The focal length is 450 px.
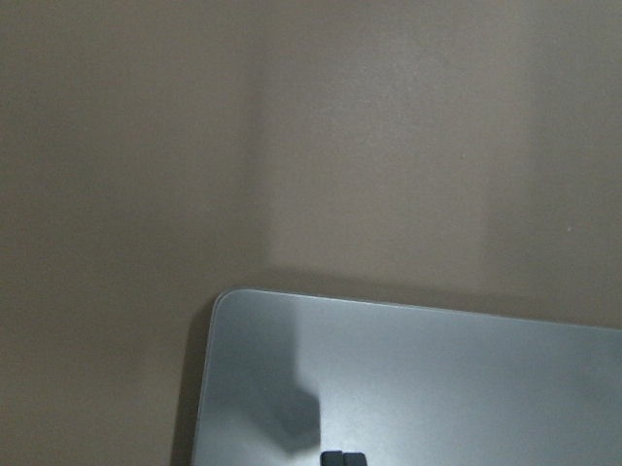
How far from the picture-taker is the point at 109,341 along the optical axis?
16.4 centimetres

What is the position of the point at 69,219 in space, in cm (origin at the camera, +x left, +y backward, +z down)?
(8.6, -16.1, -0.6)

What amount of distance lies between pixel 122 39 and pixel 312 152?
0.271ft

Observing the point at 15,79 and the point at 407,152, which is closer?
the point at 15,79

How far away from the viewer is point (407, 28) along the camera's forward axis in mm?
201

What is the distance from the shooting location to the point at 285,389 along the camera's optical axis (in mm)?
177

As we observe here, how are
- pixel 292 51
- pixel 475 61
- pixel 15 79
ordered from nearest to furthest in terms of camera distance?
1. pixel 15 79
2. pixel 292 51
3. pixel 475 61

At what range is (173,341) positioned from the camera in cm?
17.0

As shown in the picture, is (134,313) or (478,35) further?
(478,35)

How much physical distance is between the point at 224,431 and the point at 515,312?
142 mm

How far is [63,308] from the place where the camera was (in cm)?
16.0

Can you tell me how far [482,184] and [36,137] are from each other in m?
0.18

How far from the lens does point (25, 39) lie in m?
0.16

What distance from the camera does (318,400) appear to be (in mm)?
181

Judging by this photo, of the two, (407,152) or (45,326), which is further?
(407,152)

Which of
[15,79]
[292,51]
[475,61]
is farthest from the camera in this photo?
[475,61]

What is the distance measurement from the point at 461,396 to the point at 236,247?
0.12m

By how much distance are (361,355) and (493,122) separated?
4.90 inches

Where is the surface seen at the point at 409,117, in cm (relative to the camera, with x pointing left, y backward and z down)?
(-4.3, -20.0, -5.2)

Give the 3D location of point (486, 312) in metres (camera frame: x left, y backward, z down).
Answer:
(-0.081, -0.210, 0.036)

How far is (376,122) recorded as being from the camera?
19.6cm

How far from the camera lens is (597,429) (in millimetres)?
222

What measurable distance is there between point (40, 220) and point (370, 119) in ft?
0.44
